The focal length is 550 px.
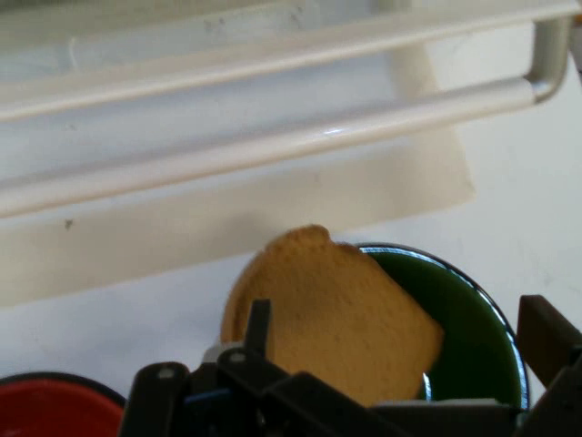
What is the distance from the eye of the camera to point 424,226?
40.4 centimetres

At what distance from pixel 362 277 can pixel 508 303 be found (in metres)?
0.125

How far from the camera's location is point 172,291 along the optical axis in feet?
1.258

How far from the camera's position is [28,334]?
0.371 meters

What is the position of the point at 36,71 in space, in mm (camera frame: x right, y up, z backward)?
(-211, 121, -459)

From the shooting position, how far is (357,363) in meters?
0.312

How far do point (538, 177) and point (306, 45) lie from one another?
23.1 centimetres

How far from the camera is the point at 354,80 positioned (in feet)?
1.516

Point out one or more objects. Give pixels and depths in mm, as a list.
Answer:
- bread [336,309]: 313 mm
- red bowl [45,409]: 351 mm

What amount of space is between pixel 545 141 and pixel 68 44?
1.311 feet

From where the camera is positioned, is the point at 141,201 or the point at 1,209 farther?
the point at 141,201

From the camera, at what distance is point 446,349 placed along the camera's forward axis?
346 millimetres

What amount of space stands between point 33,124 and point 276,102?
0.636 feet

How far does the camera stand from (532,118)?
44.4cm

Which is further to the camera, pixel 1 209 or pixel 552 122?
pixel 552 122

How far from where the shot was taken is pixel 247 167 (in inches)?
12.14

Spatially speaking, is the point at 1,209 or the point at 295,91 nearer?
the point at 1,209

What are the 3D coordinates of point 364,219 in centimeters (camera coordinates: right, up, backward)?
(5.4, -0.2, -40.7)
